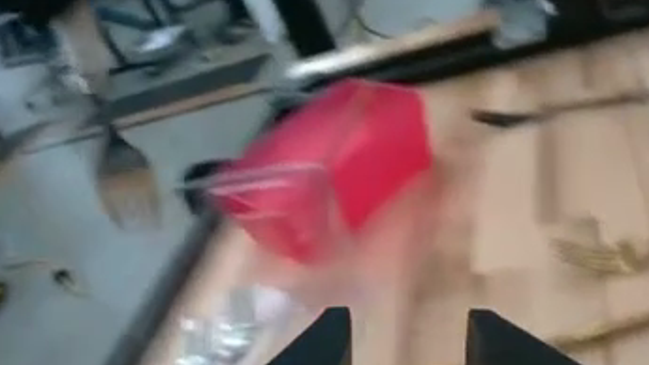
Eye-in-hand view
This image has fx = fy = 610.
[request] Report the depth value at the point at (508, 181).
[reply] Maybe 49.9 cm.
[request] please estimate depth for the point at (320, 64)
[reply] Maybe 86.3 cm.
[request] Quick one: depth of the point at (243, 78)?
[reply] That's 360.8 cm.
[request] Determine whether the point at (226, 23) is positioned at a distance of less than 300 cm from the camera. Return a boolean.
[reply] false
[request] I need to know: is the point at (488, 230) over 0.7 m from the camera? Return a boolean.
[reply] false
